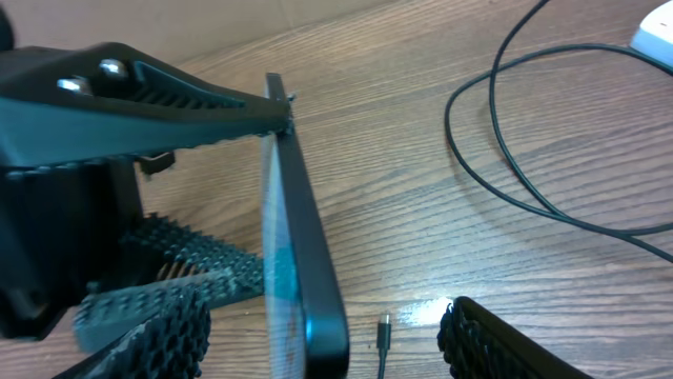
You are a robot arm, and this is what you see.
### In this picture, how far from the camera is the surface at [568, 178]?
Approx. 12.1 in.

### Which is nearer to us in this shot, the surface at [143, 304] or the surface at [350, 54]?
The surface at [143, 304].

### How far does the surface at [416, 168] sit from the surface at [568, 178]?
Approx. 5.3 in.

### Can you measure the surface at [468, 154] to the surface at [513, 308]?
Approx. 5.9 in.

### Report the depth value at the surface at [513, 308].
Approx. 10.9 in.

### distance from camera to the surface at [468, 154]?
Approx. 13.5 in.

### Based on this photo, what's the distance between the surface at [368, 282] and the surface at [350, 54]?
Approx. 11.5 in.

